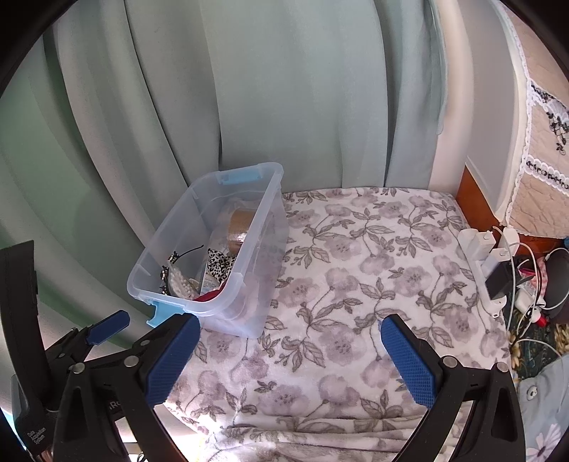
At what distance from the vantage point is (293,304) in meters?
0.373

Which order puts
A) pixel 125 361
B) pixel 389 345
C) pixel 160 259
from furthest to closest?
pixel 160 259 > pixel 389 345 > pixel 125 361

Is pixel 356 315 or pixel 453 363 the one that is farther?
pixel 356 315

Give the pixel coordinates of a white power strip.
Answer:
(484, 254)

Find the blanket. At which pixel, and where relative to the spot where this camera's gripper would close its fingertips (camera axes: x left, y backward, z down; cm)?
(356,267), offset (-12.4, -26.2, -0.5)

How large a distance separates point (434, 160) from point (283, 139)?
37.6 centimetres

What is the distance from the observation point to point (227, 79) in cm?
29.5

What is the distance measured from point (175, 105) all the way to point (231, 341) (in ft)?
1.549

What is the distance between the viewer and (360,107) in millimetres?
333

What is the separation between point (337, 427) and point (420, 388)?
22.4cm

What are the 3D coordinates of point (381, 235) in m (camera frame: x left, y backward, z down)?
(-0.193, -0.422, -0.030)

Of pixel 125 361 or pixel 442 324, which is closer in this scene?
pixel 125 361

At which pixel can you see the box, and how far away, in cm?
(249, 249), 25.8 cm

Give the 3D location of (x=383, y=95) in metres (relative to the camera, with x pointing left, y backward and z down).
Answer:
(-0.176, -0.300, -0.287)

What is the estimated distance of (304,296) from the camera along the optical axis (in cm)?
37.8

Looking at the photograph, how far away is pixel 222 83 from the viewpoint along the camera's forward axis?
0.302 meters

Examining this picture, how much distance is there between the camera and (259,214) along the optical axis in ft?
0.966

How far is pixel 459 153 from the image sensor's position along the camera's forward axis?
375 mm

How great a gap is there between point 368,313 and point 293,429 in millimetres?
213

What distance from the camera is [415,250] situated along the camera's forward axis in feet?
1.238
